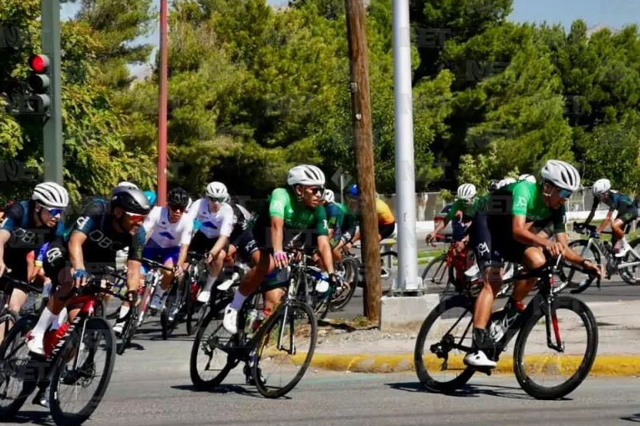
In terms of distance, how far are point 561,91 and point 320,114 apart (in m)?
24.2

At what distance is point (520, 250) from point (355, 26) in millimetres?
5457

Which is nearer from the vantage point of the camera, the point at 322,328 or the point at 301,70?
the point at 322,328

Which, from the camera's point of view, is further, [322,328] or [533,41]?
[533,41]

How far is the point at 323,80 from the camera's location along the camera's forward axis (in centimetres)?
6089

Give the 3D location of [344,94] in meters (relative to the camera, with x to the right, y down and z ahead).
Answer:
(1.06, -5.08, 54.84)

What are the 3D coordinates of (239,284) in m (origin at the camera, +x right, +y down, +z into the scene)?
(-0.74, 0.65, 11.71)

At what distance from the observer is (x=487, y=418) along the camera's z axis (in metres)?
8.88

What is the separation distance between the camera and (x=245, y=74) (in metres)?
57.7

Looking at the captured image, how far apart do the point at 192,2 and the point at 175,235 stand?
48818 mm

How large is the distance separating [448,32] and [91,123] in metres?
22.3

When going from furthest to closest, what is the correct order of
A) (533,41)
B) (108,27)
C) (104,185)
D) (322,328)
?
1. (533,41)
2. (108,27)
3. (104,185)
4. (322,328)

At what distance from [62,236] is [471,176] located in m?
53.2

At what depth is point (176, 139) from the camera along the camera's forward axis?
5556 cm

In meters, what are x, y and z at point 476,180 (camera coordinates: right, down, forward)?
(7.72, -1.63, 62.55)

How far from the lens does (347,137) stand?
2112 inches

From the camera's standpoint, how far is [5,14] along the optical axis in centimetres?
4695

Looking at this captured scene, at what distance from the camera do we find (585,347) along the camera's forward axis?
9.22m

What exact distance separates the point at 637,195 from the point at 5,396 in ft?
189

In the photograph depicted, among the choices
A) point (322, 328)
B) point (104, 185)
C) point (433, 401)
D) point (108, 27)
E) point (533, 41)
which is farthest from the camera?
point (533, 41)

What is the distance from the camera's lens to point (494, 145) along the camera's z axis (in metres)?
63.9

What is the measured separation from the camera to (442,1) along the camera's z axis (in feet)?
204

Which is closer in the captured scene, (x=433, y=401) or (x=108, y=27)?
(x=433, y=401)
